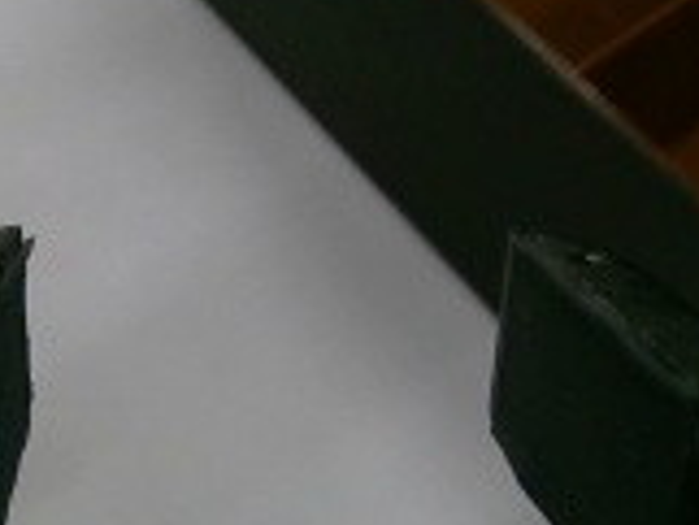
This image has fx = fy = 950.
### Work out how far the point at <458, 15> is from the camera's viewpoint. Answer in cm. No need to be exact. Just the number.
15

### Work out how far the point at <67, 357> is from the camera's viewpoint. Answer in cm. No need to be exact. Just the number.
17

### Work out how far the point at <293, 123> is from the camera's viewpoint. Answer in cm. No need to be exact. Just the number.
21

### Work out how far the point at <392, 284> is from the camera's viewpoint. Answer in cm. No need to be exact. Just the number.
19

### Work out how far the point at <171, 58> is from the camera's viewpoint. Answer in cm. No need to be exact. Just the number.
21

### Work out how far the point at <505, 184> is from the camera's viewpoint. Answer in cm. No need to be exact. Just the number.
17

